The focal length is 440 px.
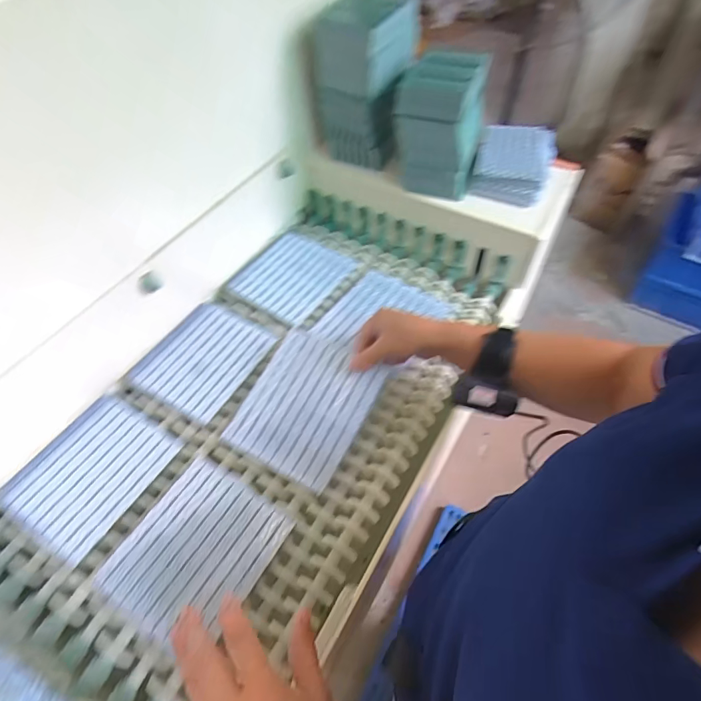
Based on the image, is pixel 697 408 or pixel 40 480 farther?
pixel 40 480

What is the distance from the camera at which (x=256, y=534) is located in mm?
481

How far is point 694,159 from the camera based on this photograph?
207.9 cm

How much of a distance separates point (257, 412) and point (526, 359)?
1.079 ft

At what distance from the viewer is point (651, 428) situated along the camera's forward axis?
0.777 ft

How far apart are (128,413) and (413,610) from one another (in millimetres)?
419

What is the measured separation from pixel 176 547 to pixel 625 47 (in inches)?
99.50

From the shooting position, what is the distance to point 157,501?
0.507 m

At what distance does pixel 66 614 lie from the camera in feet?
1.475

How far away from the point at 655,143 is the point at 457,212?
1.838m

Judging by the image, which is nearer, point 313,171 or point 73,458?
point 73,458

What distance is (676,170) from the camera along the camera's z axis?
2.104 m

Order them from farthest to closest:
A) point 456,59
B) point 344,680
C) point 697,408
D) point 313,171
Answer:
point 344,680 > point 313,171 > point 456,59 > point 697,408

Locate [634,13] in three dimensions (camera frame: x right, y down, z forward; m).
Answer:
(1.067, -1.264, 1.657)

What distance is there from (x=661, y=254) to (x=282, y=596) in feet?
5.902

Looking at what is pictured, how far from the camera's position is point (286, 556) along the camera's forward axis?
47.5 centimetres

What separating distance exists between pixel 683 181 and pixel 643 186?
1.082 feet

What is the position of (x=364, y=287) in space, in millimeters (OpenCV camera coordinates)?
(22, -100, 706)

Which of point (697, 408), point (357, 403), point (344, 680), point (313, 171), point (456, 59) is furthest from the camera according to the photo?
point (344, 680)

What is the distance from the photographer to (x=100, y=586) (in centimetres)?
45.2

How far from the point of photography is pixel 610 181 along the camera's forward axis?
1.997 meters

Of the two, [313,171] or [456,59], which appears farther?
[313,171]

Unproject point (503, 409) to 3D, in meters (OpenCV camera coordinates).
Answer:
(0.170, 0.065, 0.491)
